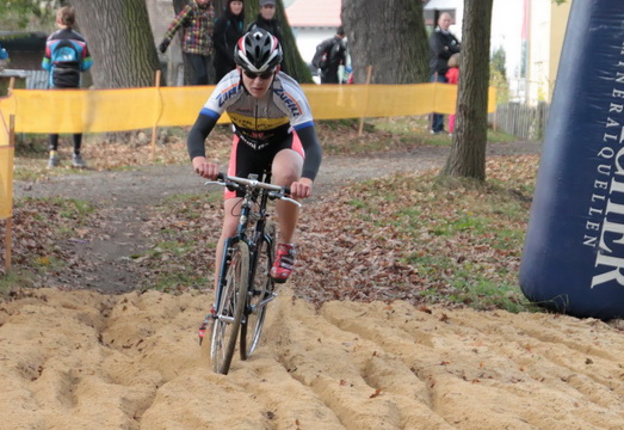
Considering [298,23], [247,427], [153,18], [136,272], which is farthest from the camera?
[298,23]

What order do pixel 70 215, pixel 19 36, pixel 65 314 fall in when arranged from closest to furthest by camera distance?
pixel 65 314 → pixel 70 215 → pixel 19 36

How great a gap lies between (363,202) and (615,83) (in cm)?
636

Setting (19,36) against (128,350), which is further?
(19,36)

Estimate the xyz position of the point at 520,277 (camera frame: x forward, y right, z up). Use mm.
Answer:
(10014, 1704, -510)

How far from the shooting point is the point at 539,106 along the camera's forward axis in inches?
1016

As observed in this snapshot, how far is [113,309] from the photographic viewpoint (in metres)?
9.50

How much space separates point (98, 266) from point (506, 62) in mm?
42400

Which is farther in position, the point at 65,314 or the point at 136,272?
the point at 136,272

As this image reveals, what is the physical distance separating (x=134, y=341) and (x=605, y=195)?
12.1 feet

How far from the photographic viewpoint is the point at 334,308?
963cm

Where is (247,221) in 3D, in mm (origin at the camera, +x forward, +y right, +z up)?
(7290, -387, -39)

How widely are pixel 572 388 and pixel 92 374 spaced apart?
9.23 ft

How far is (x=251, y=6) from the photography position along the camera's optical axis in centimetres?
2156

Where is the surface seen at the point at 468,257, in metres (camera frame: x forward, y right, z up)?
(12.19, 1.56, -0.42)

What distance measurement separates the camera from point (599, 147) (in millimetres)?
9180

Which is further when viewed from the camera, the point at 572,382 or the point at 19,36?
the point at 19,36

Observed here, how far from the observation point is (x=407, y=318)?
9.26 m

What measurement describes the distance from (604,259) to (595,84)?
1.33 m

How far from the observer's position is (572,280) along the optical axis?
945 cm

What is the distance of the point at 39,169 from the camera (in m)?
17.5

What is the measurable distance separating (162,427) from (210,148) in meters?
13.8

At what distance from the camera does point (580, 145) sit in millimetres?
9277
